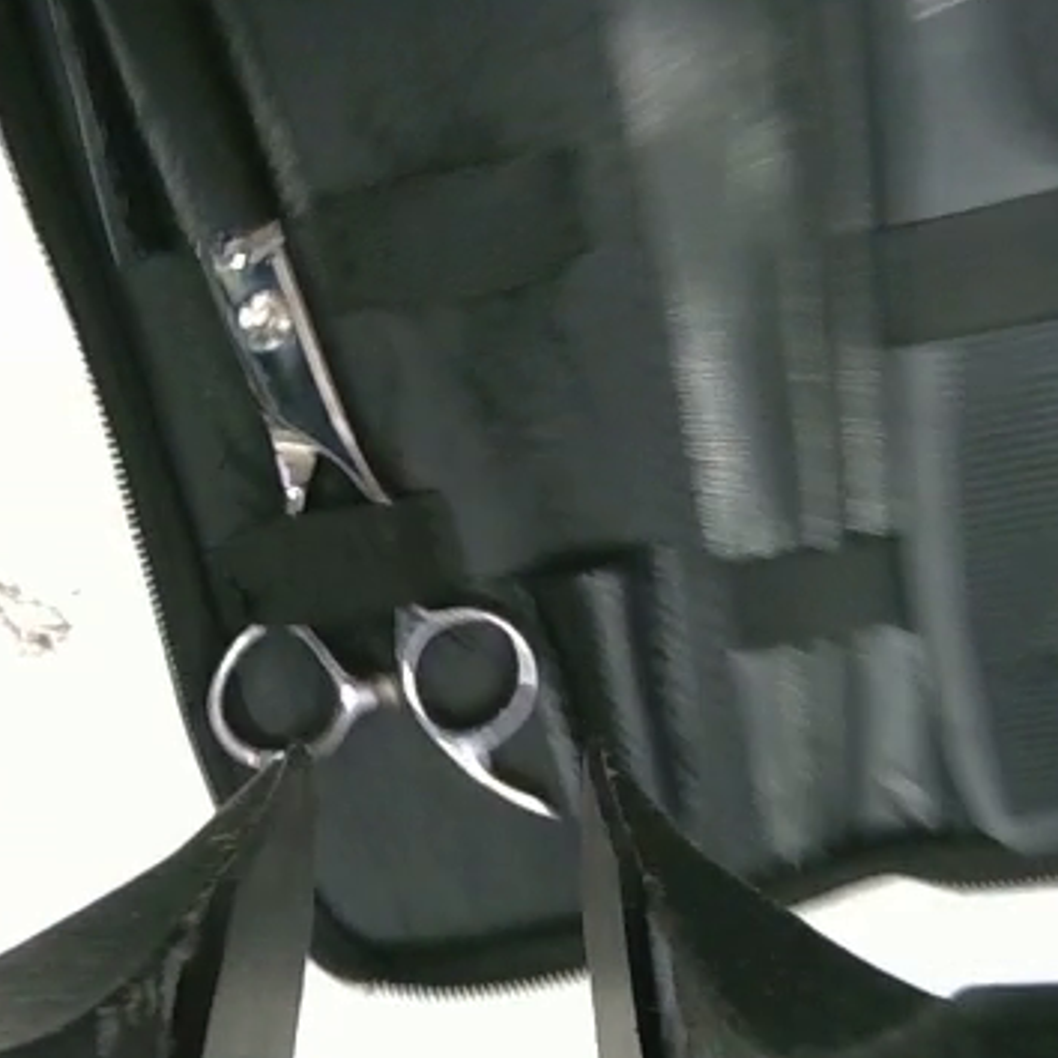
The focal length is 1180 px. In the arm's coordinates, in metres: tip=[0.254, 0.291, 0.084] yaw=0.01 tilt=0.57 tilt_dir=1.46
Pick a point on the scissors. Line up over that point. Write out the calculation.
Scissors: pixel (297, 387)
Where the gripper would land: (434, 646)
Gap right in the picture ~ -0.021 m
Gap up in the picture ~ 0.045 m
Picture right, in the arm's axes = (cos(yaw), sin(yaw)) = (cos(0.01), sin(0.01)) = (1.000, 0.010)
Picture up, in the arm's axes = (-sin(yaw), cos(yaw)) = (-0.010, 1.000)
Move = gap right * picture right + gap up * picture up = -0.021 * (1.000, 0.010) + 0.045 * (-0.010, 1.000) = (-0.021, 0.045) m
Target = tip + move = (0.254, 0.291) + (-0.021, 0.045) = (0.233, 0.336) m
Length of the move = sqrt((-0.021)**2 + 0.045**2) = 0.050 m
Lined up to begin with (within 0.02 m)? 0.050 >= 0.02, so no
